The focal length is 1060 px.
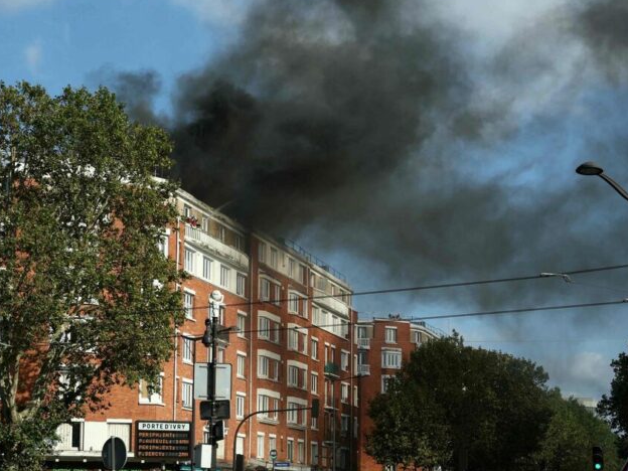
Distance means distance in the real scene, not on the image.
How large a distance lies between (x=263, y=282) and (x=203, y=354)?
7.28 meters

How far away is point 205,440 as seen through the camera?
6880 centimetres

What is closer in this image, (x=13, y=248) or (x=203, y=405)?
(x=203, y=405)

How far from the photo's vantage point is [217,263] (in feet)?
233

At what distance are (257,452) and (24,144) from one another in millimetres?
36232

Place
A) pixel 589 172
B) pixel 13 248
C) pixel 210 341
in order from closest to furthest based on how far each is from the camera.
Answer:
pixel 589 172
pixel 210 341
pixel 13 248

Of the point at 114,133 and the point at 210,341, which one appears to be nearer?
the point at 210,341

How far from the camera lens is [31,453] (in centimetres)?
4706

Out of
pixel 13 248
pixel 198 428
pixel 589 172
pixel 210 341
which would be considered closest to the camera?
pixel 589 172

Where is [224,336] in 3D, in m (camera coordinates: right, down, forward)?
(-4.49, 5.10, 53.44)

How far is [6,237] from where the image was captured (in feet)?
148

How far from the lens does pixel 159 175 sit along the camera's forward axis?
203 ft

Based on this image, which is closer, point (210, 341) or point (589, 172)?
point (589, 172)

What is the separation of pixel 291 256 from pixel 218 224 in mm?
10401

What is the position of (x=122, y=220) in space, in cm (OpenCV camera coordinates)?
(-875, -67, 4856)

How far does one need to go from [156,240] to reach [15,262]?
671cm

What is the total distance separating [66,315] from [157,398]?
56.2ft

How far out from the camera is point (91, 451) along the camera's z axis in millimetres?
62259

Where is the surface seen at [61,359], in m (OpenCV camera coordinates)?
(-11.63, 5.74, 49.15)

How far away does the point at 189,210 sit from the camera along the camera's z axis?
64.5 m

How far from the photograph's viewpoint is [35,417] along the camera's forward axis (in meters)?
47.9

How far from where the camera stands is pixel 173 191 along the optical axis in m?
49.6

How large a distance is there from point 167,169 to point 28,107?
12.1 metres
